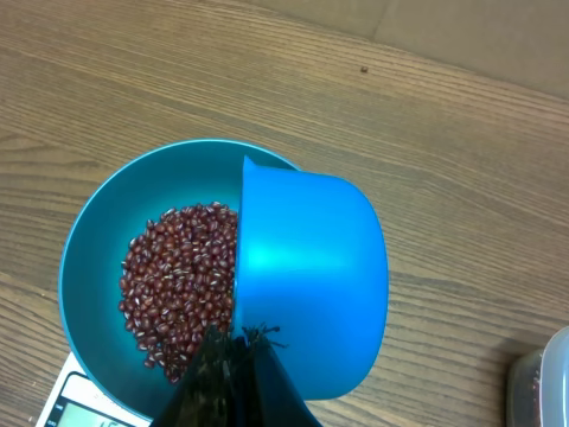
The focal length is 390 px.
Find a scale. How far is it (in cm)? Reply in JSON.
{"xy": [78, 407], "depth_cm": 25.7}
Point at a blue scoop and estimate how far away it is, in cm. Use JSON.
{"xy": [311, 291], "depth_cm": 10.3}
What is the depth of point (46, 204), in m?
0.33
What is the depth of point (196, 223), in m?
0.28
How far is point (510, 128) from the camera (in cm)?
40.1
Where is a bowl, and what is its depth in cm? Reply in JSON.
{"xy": [184, 173], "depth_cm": 26.6}
